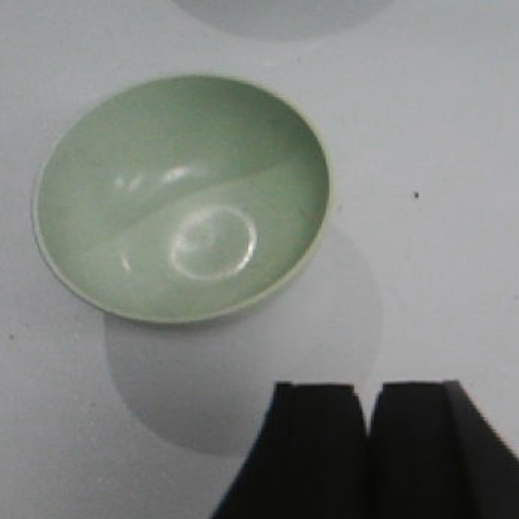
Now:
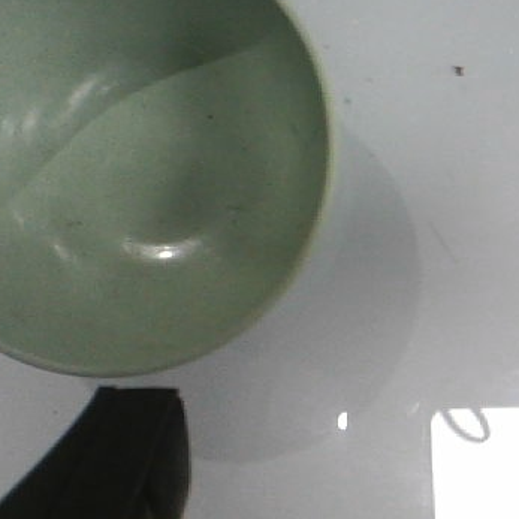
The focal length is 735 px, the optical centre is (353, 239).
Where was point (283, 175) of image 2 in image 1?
[291, 243]
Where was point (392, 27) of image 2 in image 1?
[371, 168]
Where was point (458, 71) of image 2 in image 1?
[416, 195]
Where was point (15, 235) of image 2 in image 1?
[100, 267]
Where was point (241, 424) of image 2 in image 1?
[241, 418]
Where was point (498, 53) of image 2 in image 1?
[440, 187]
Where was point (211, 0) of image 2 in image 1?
[259, 128]
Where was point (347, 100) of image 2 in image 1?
[338, 208]
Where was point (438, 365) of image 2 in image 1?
hidden
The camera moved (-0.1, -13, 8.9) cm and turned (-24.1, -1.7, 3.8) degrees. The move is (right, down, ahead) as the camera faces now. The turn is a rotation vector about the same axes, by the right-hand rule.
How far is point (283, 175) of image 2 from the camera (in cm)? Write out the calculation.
In image 1: (291, 243)
Lens distortion: small
With the camera's turn undone = (291, 243) rotated by (24.1, 1.7, -3.8) degrees = (298, -80)
Disparity in y = -80 − 175 = -255 px
Pixels from centre = -80 − 239 = -319 px
Depth = (focal length × move down − pixels from centre × move ahead) / disparity = (735 × (-13) − (-319) × 8.9) / (-255) = (-9555 − (-2839.1)) / (-255) = -6715.9 / (-255) = 26.3 cm
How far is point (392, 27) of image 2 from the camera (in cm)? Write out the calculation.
In image 1: (371, 168)
Lens distortion: small
With the camera's turn undone = (371, 168) rotated by (24.1, 1.7, -3.8) degrees = (381, -181)
Disparity in y = -181 − 27 = -208 px
Pixels from centre = -181 − 239 = -420 px
Depth = (focal length × move down − pixels from centre × move ahead) / disparity = (735 × (-13) − (-420) × 8.9) / (-208) = (-9555 − (-3738)) / (-208) = -5817 / (-208) = 28.0 cm
